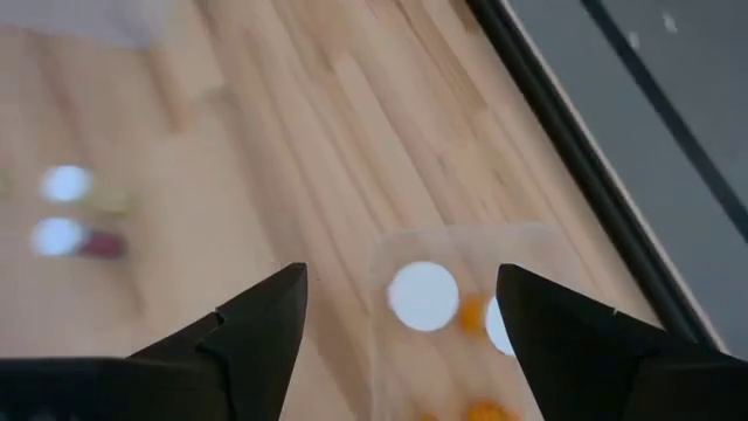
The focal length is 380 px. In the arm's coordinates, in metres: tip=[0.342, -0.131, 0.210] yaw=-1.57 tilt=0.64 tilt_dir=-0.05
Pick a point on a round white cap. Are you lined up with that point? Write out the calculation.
Round white cap: pixel (422, 290)
Spot straight below the gripper: (373, 306)
Error right in the image ≈ 0.031 m
Error up in the image ≈ 0.009 m
Image right, in the arm's axes = (cos(yaw), sin(yaw)) = (cos(-1.57), sin(-1.57)) = (0.001, -1.000)
Image up, in the arm's axes = (-sin(yaw), cos(yaw)) = (1.000, 0.001)
Move = error right · image right + error up · image up = 0.031 · (0.001, -1.000) + 0.009 · (1.000, 0.001) = (0.009, -0.031) m
Goal = tip + move = (0.342, -0.131) + (0.009, -0.031) = (0.351, -0.162) m
Distance to move = √(0.009² + (-0.031)²) = 0.032 m
Lined up (within 0.02 m)? 0.032 ≥ 0.02, so no
